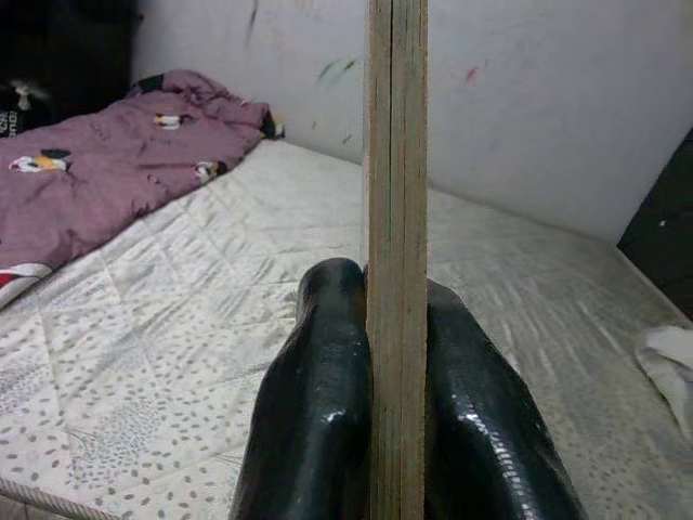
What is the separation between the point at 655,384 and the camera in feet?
2.731

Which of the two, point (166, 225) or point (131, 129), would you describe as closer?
point (166, 225)

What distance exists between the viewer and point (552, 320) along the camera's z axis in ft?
3.165

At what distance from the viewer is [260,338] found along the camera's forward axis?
0.656 m

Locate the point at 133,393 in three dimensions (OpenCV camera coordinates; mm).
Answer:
(-254, 158, 515)

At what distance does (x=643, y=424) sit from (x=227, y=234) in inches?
32.52

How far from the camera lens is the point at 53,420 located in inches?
18.22

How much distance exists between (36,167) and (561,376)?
110.0 centimetres

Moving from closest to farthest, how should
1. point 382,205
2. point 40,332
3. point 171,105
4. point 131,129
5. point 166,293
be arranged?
point 382,205 → point 40,332 → point 166,293 → point 131,129 → point 171,105

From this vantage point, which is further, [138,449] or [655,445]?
[655,445]

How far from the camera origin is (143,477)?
436mm

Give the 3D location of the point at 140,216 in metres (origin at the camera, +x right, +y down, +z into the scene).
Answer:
(-0.411, -0.083, 0.861)

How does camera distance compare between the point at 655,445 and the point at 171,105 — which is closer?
the point at 655,445

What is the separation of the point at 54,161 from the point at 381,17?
1.078 meters

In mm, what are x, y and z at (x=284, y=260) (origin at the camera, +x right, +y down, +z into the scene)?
(-129, 4, 866)

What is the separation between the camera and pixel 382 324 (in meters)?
0.064

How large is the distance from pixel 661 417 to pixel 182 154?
1161 mm

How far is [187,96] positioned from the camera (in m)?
1.467

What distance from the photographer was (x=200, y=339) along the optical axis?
621mm

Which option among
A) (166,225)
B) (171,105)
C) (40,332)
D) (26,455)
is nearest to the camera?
(26,455)

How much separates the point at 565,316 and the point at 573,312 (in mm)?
43

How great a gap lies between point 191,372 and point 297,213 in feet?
1.870

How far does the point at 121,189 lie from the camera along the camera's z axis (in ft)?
2.876
